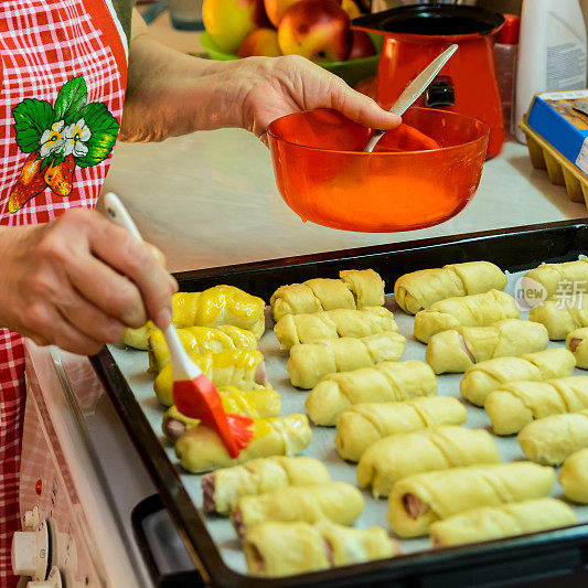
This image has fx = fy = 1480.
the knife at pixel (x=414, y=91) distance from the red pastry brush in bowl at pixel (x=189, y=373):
33.7 centimetres
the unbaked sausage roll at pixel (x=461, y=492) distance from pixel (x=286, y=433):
12.9 centimetres
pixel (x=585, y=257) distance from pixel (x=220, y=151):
46.9 centimetres
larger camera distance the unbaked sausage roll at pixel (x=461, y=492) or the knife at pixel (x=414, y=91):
The knife
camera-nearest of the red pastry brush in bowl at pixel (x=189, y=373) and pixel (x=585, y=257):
The red pastry brush in bowl at pixel (x=189, y=373)
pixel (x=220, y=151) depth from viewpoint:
151.8 centimetres
